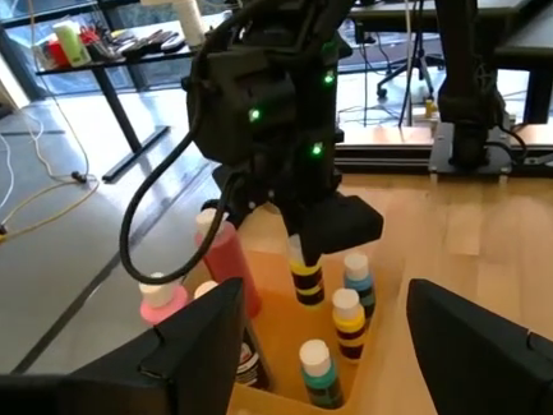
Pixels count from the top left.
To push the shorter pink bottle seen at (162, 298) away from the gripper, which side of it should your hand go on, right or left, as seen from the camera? right
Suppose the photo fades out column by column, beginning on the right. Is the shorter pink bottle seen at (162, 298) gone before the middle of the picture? no
